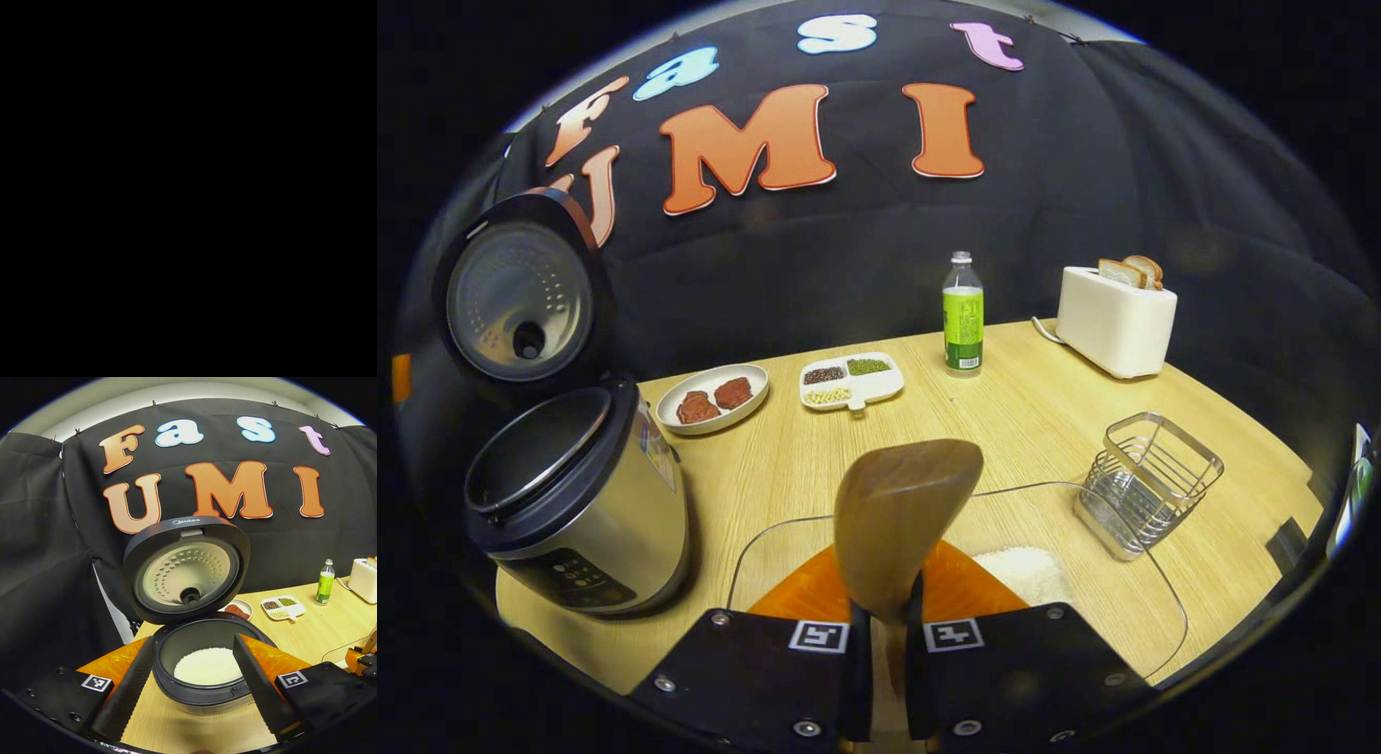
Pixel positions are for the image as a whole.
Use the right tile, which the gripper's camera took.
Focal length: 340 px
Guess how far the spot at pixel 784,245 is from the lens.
Around 23.5 inches.

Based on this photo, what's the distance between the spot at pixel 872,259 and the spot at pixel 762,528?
Around 22.5 inches.

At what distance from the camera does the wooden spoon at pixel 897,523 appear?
Around 2.9 inches.

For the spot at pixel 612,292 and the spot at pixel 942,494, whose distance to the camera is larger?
The spot at pixel 612,292.

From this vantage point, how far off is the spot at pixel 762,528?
Around 10.9 inches.

